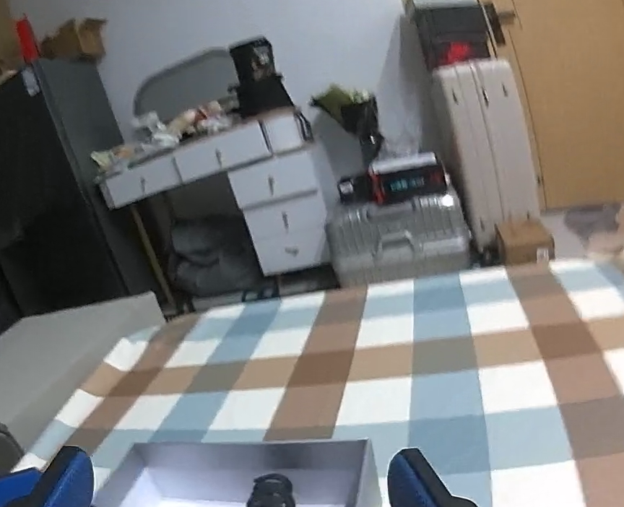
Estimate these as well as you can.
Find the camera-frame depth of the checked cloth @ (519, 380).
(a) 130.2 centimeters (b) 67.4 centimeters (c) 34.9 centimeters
c
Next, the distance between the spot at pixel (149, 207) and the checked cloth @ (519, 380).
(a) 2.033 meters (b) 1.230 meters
a
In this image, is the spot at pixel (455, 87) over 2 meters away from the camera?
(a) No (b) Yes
a
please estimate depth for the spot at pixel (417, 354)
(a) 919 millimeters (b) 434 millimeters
b
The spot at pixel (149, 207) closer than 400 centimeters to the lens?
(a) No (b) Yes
b
